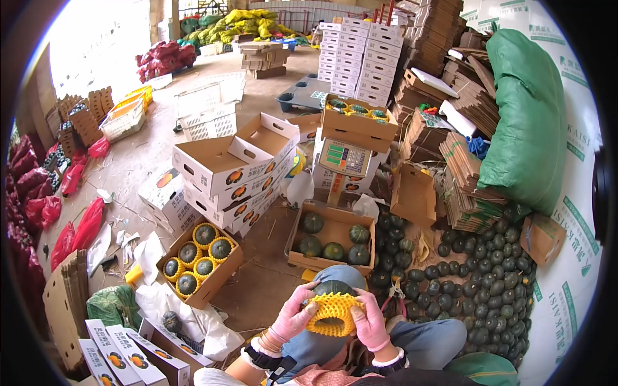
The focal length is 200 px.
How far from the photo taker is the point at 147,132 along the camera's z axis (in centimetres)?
155.5

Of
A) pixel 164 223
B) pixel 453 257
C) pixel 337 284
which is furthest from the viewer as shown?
pixel 453 257

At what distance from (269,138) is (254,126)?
0.511ft

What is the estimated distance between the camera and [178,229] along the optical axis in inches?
33.40

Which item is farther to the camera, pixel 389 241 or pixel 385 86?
pixel 385 86

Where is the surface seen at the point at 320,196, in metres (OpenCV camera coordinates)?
(0.095, 0.008, 1.223)

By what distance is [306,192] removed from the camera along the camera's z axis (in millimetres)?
1111

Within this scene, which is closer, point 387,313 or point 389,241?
point 387,313

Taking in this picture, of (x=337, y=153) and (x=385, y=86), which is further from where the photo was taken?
(x=385, y=86)

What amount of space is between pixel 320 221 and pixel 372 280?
0.377 meters

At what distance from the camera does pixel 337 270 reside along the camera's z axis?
0.456 meters

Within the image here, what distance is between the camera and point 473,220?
83.8cm

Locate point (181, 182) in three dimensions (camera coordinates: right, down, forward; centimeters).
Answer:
(-58.1, -6.0, 79.4)

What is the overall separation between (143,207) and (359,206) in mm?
1242

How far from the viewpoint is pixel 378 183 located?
1.243 meters

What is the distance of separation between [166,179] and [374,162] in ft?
3.523

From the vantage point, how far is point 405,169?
1.084 metres

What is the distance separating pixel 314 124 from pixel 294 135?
2.488 feet

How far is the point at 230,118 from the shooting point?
129.0cm

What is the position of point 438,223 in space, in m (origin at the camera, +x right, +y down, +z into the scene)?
(0.832, 0.177, 1.021)

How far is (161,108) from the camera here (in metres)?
1.774

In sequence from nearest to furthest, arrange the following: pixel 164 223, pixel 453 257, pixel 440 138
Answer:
pixel 164 223
pixel 453 257
pixel 440 138

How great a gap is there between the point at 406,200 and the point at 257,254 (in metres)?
0.806
